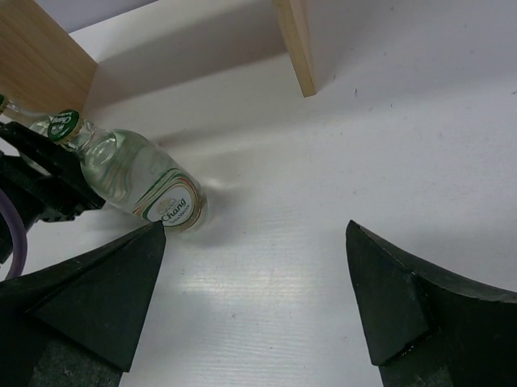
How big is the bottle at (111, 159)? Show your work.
Physical size ≈ 16.8 cm
Edge pixels: (53, 119), (201, 222)
Size in the image = sqrt((201 - 53)^2 + (222 - 119)^2) = 180 px
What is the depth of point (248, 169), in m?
0.36
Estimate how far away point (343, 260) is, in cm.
28.2
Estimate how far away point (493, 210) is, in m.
0.26
